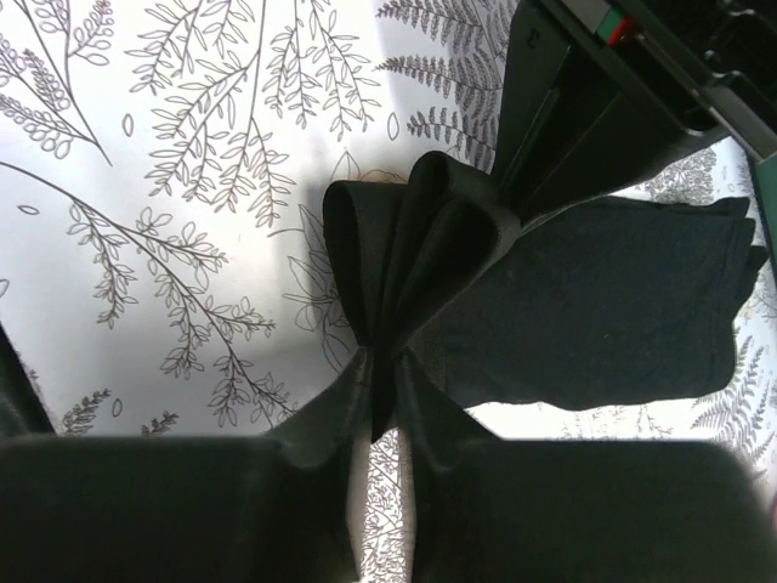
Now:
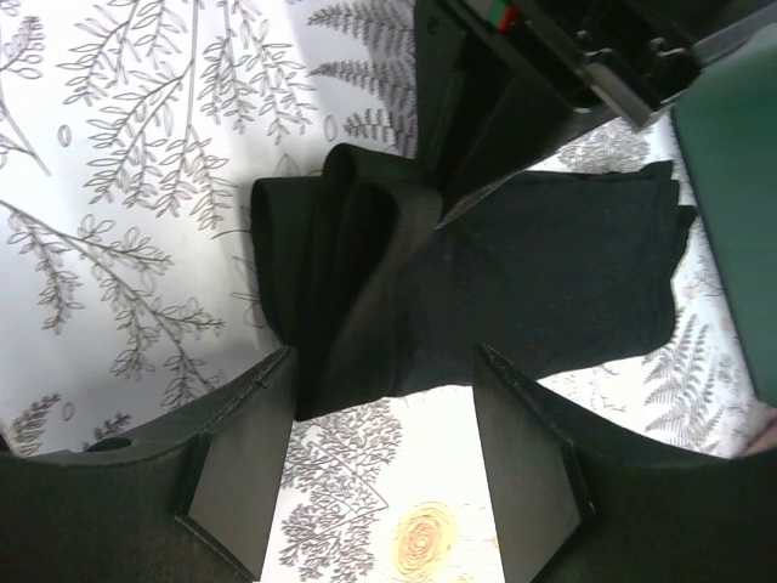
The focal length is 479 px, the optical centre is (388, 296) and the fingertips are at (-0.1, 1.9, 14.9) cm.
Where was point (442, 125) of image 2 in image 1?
[528, 141]
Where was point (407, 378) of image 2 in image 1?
[457, 391]
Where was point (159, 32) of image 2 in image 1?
[227, 20]
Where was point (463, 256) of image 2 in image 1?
[525, 275]
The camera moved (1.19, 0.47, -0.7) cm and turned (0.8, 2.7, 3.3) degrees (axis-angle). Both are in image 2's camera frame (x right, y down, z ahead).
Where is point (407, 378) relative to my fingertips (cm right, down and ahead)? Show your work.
Same point in image 1: (457, 391)
Lens distortion: small
Without the rotation = (457, 391) rotated by (-0.8, -2.7, -3.3) degrees = (440, 394)
Parallax in x = 440 - 407 = 33 px
Pixels from centre = 440 - 388 = 52 px
Depth = (focal length * move right - pixels from centre * move ahead) / parallax = (479 * 1.19 - 52 * (-0.7)) / 33 = (570.01 - (-36.4)) / 33 = 606.41 / 33 = 18.4 cm
Right of the camera = (x - centre x) * depth / focal length = (407 - 388) * 18.4 / 479 = 0.7 cm
Down from the camera = (y - centre y) * depth / focal length = (378 - 296) * 18.4 / 479 = 3.1 cm
From the fingertips = (right, down, depth) - fingertips = (0.7, 3.1, 18.4) - (-0.1, 1.9, 14.9) = (0.8, 1.2, 3.5) cm
Is that point where the fingertips would close? no
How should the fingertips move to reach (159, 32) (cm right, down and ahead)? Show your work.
Same point in image 1: (227, 20)
Lens distortion: small
Without the rotation = (227, 20) rotated by (-0.8, -2.7, -3.3) degrees = (187, 34)
Parallax in x = 187 - 159 = 28 px
Pixels from centre = 187 - 388 = -201 px
Depth = (focal length * move right - pixels from centre * move ahead) / parallax = (479 * 1.19 - (-201) * (-0.7)) / 28 = (570.01 - 140.7) / 28 = 429.31 / 28 = 15.3 cm
Right of the camera: about -7.4 cm
Down from the camera: about -8.6 cm
From the fingertips = (right, down, depth) - fingertips = (-7.4, -8.6, 15.3) - (-0.1, 1.9, 14.9) = (-7.3, -10.5, 0.4) cm
Is that point where the fingertips would close? no
